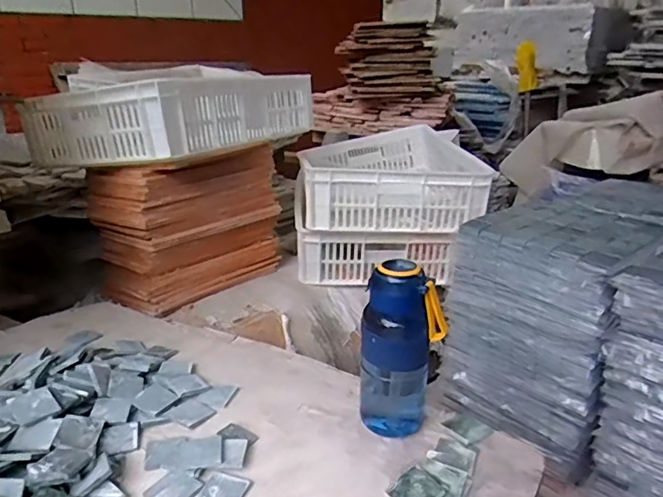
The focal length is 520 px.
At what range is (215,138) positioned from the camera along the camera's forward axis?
1014mm

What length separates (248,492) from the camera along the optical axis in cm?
58.5

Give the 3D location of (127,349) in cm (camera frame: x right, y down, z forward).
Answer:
(-34.3, 17.1, 87.7)

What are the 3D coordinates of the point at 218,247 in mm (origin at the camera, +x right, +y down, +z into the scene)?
(-246, -2, 1132)

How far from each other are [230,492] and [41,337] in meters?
0.58

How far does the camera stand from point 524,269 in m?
1.00

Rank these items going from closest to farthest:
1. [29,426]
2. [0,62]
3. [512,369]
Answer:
[29,426] < [512,369] < [0,62]

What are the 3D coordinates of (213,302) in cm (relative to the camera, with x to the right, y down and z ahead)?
(-24.6, 11.4, 108.9)

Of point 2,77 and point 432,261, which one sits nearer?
point 432,261

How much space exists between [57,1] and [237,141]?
4.458ft

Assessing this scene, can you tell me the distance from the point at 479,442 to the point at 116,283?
2.683ft

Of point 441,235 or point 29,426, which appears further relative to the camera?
point 441,235

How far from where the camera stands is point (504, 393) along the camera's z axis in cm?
109.5

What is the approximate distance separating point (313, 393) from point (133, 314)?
0.45 m

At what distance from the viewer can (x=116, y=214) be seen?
1045mm

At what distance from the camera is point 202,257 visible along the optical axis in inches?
43.59

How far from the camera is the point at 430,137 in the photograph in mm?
1517

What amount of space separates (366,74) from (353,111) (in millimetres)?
188

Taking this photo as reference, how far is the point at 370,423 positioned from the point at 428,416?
90 millimetres

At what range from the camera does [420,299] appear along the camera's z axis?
59.5 centimetres

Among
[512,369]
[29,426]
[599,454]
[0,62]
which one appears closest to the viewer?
[29,426]

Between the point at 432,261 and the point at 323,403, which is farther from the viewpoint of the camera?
the point at 432,261

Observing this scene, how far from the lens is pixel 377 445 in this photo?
651mm
